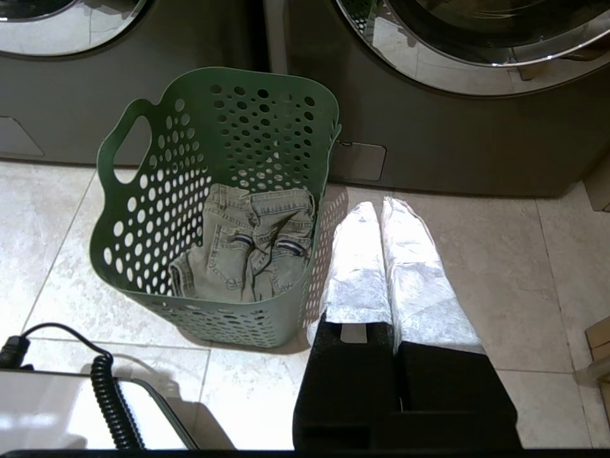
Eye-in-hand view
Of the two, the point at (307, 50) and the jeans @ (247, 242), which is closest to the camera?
The point at (307, 50) is in front.
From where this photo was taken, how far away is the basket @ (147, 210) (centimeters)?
About 63.1 centimeters.
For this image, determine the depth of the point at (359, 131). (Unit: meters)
0.750 meters from the camera.
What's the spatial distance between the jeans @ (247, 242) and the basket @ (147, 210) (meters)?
About 0.211 meters.
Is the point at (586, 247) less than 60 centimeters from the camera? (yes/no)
no
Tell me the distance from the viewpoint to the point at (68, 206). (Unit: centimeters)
Close to 91.3 centimeters.
